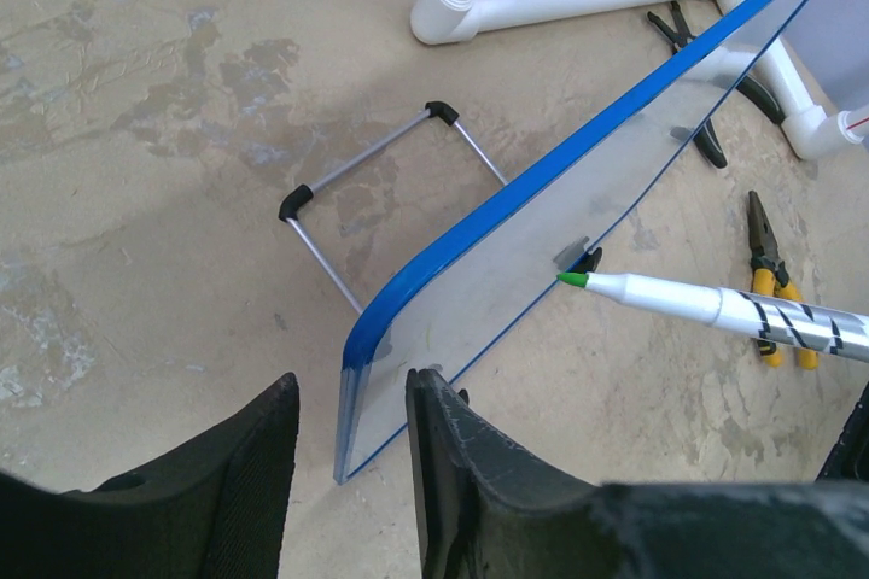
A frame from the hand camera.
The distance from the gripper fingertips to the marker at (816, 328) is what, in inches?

4 in

